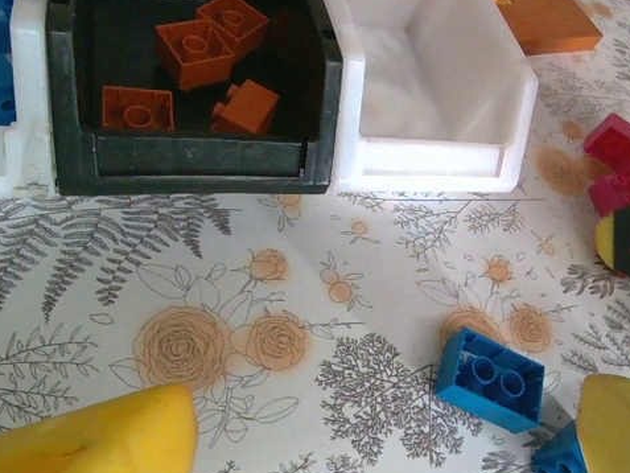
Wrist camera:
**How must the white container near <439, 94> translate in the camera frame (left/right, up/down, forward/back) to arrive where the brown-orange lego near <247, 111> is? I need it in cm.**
11.0 centimetres left, then 3.4 centimetres down, then 10.5 centimetres back

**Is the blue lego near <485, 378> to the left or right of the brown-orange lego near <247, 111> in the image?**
right

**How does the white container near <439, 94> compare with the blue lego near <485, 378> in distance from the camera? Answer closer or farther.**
farther

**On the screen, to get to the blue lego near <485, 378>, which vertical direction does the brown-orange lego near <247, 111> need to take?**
down

